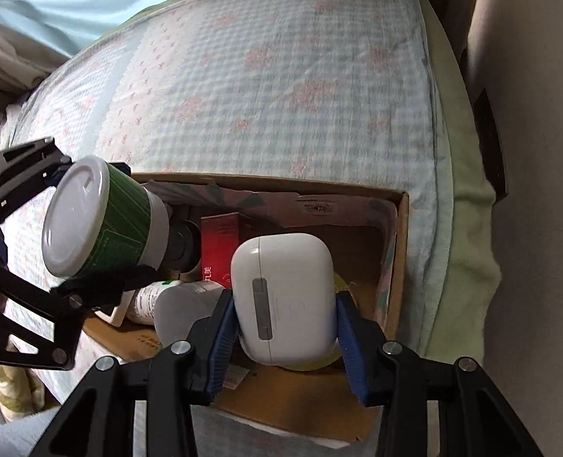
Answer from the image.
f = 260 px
Q: Which is further into the scene, the point at x=287, y=238 or the point at x=213, y=426?
A: Comparing the point at x=213, y=426 and the point at x=287, y=238, the more distant object is the point at x=213, y=426.
Q: What is the direct line distance between the point at x=437, y=93 and the point at x=140, y=320?
A: A straight line from the point at x=437, y=93 to the point at x=140, y=320 would be 41.3 centimeters long.
Q: is there a white bottle here
Reply YES or NO.
A: YES.
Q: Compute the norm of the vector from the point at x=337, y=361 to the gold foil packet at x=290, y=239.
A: I can't answer that: there isn't a gold foil packet in the photo.
Q: Depth estimate for the open cardboard box at x=402, y=247, please.
A: The range from the camera to the open cardboard box at x=402, y=247 is 13.1 centimeters.
Q: Give a pixel on a white earbud case, and its distance along the optical axis in centimetres.
A: x=284, y=303, 10.0 centimeters
Q: Where in the image can you see a green-labelled jar?
A: x=113, y=217
